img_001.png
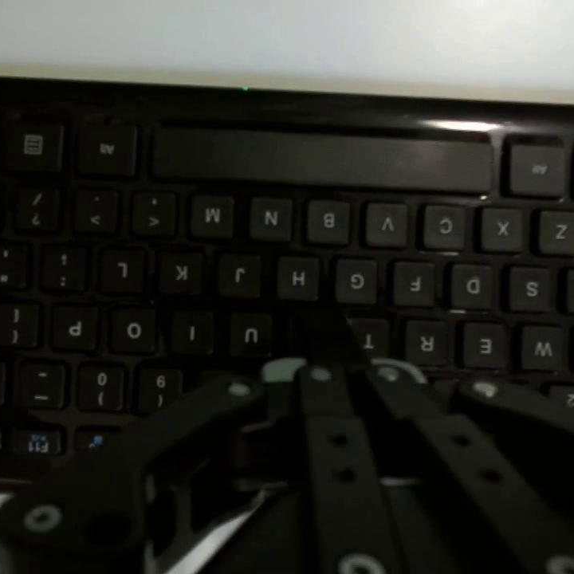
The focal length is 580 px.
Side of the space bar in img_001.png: left.
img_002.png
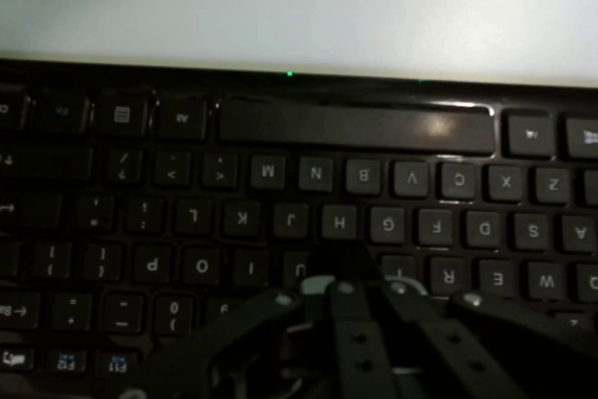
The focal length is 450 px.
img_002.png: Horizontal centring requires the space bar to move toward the left.
